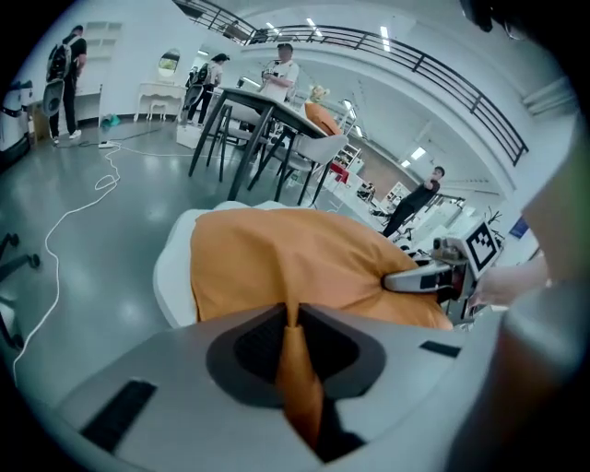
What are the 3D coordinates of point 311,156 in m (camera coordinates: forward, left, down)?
(0.899, -0.121, -0.559)

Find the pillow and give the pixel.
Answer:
(296, 267)

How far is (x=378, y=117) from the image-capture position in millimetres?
3164

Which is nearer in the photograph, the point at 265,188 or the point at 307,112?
the point at 307,112

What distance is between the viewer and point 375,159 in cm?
545.0

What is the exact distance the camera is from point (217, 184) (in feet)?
3.598

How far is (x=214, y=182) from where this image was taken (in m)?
1.107

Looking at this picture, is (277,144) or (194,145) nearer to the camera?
(277,144)

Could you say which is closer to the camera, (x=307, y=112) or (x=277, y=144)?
(x=307, y=112)

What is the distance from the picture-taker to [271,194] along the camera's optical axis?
1430mm

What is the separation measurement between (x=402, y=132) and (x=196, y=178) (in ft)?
17.448

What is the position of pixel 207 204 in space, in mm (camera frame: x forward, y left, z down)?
(897, 619, -225)

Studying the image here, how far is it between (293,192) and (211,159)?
108.3 centimetres

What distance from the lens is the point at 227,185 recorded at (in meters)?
1.163

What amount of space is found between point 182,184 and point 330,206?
1.843 metres

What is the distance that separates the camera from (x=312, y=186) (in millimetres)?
2261

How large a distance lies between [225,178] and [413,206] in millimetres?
2630

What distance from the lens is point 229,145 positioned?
2.084m
